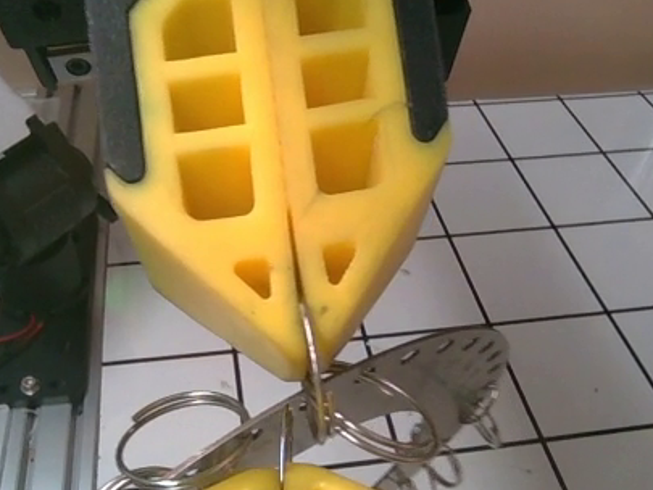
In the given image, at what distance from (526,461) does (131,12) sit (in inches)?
16.35

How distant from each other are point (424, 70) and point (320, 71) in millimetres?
15

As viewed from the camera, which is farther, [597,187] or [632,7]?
[632,7]

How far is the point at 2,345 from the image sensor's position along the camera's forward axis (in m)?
0.441

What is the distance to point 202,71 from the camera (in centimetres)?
9.1

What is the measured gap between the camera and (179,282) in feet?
0.322

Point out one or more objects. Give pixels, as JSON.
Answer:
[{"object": "key", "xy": [284, 440]}]

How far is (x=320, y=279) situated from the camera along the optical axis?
0.296 ft

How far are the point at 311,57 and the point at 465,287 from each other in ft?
1.517

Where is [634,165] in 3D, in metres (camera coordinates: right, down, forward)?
(0.310, -0.080, 0.676)

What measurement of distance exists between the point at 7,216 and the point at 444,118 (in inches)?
13.78

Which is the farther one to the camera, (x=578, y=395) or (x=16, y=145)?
(x=578, y=395)

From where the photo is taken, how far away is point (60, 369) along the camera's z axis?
43.6 centimetres

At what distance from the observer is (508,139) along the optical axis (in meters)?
0.693

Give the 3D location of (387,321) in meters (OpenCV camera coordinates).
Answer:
(0.047, 0.060, 0.505)

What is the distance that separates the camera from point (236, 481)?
83 millimetres

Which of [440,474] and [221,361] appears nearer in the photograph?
[440,474]

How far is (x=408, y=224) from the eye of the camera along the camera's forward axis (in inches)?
3.76
